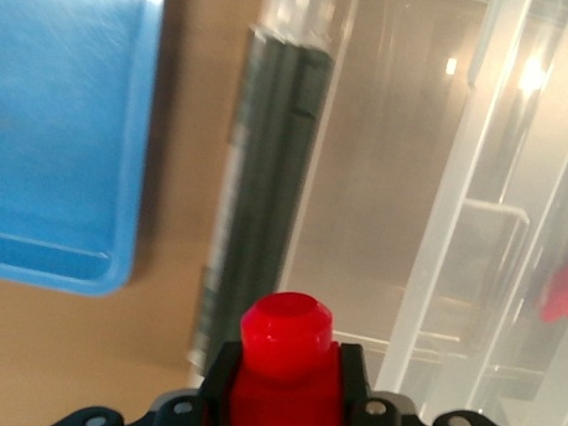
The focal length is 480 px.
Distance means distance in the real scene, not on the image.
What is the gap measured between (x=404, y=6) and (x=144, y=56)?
19.5 centimetres

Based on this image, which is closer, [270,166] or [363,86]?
[270,166]

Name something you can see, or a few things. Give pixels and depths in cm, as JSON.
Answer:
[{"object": "red block", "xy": [287, 395], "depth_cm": 13.1}]

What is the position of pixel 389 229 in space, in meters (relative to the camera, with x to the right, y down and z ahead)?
(0.092, 0.015, 0.413)

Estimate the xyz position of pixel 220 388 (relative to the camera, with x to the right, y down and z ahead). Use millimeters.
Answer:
(-17, 48, 133)

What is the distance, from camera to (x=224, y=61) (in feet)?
1.24

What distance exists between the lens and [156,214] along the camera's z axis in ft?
1.39

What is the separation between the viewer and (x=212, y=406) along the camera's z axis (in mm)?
127

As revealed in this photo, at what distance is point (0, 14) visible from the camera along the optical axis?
14.75 inches

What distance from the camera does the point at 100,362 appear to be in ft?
1.57

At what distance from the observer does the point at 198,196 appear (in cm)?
41.6

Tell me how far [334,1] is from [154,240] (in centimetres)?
25.0

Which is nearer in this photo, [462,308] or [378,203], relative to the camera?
[378,203]

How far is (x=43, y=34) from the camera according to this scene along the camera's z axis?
1.238 feet

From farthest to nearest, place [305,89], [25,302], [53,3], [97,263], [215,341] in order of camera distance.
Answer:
1. [25,302]
2. [97,263]
3. [53,3]
4. [215,341]
5. [305,89]

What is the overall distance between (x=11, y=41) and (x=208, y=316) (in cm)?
27.8

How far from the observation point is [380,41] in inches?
14.25

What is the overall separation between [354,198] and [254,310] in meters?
0.28
